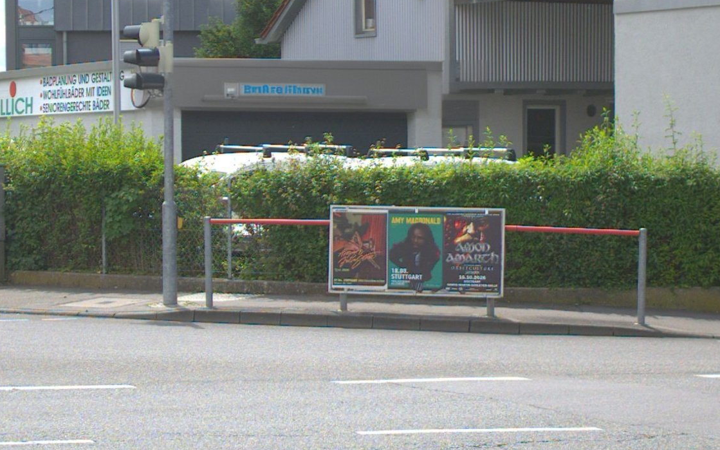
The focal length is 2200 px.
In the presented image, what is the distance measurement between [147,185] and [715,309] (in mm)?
7011

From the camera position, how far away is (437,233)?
2323 cm

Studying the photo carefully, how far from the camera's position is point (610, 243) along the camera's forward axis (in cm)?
2447

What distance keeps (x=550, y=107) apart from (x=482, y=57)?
256 cm

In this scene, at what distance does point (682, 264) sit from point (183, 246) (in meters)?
6.11

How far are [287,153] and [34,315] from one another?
21.3 feet

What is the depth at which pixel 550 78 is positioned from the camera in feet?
125

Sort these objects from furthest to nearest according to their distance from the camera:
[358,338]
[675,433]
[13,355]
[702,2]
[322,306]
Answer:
[702,2], [322,306], [358,338], [13,355], [675,433]

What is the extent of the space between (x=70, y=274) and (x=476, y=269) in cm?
664

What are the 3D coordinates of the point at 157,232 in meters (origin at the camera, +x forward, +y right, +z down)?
(27.09, -2.50, 0.09)

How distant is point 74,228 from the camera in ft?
91.0

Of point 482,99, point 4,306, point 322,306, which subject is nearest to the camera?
point 322,306

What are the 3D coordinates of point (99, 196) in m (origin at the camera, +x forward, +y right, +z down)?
(27.28, -3.24, -0.35)

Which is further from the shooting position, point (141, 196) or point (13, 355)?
point (141, 196)

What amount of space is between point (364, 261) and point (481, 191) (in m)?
2.03

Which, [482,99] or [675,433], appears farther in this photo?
[482,99]

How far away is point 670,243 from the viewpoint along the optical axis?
967 inches

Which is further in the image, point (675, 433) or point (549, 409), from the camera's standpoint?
point (549, 409)

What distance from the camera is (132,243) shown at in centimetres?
2727

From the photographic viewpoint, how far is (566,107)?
39617 millimetres

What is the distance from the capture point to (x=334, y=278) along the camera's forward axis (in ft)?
83.3

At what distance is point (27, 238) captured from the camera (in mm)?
28501

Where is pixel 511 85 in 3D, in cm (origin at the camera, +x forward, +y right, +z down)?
(3767, 257, -235)
